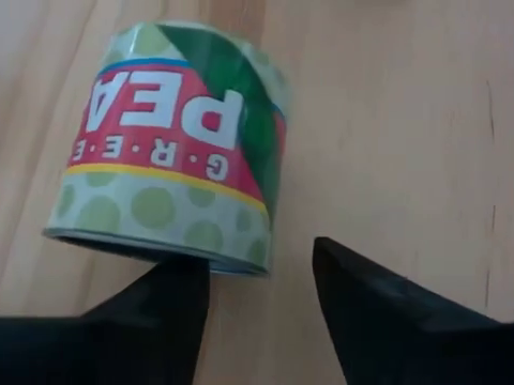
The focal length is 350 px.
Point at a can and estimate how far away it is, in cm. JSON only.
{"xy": [171, 181], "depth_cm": 7.5}
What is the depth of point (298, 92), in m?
0.148
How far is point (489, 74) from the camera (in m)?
0.143
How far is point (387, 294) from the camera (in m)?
0.068
